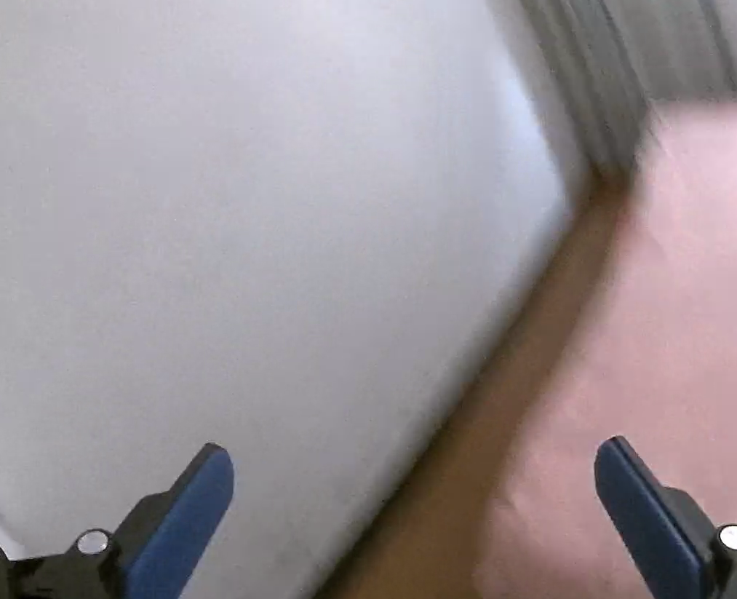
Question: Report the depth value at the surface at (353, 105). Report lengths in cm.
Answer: 111.9 centimeters

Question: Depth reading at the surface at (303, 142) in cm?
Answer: 100.9 centimeters

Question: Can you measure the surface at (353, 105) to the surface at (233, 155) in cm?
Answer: 39.4 centimeters

